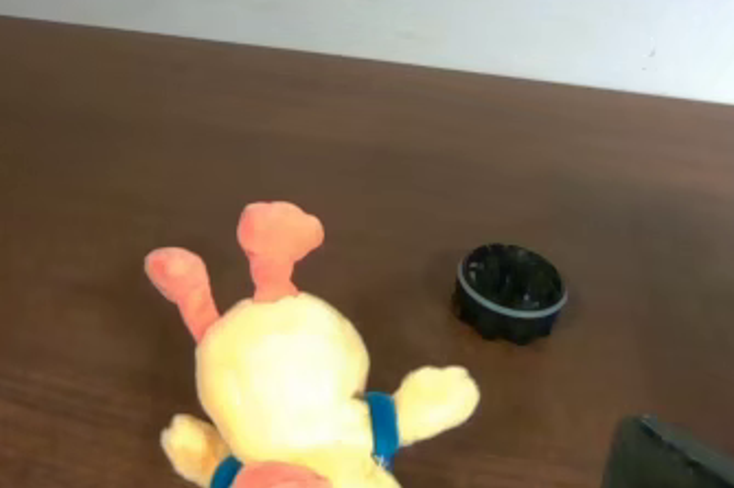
Pulled directly away from the camera, would the yellow plush duck lead the way ahead of the small round black cap at <507, 300>?
A. yes B. no
B. no
Suppose the right side of the image were blacked out. Would the small round black cap at <507, 300> be hidden?
A. no B. yes
B. yes
For which would a laser rangefinder at the camera measure a longer light flight time: the small round black cap at <507, 300> or the yellow plush duck?
A. the small round black cap B. the yellow plush duck
A. the small round black cap
If the small round black cap at <507, 300> slides right in the image, does the sideways gap between it and the yellow plush duck get smaller?
A. yes B. no
B. no
